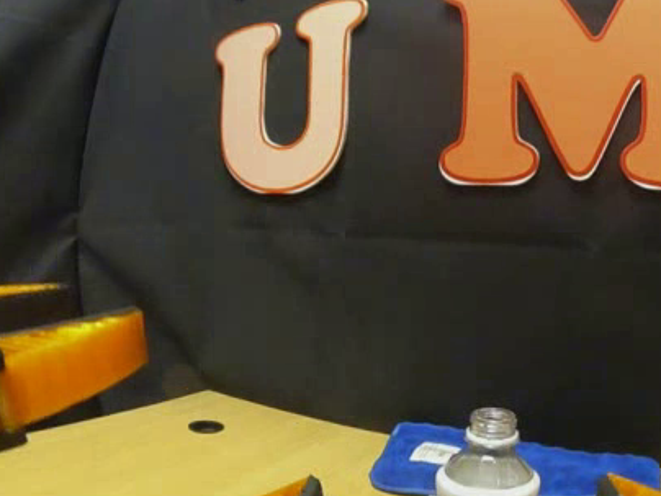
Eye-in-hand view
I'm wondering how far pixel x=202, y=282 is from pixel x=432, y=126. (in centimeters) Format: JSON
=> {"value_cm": 47.6}
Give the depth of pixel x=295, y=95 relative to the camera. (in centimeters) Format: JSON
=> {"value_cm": 73.2}
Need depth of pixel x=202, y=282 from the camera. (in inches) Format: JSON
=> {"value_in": 33.8}
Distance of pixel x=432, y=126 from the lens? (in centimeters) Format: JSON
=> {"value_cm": 60.5}
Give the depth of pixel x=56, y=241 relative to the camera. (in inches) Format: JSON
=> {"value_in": 38.7}
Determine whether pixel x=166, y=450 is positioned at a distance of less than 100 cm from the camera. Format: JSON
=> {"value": true}
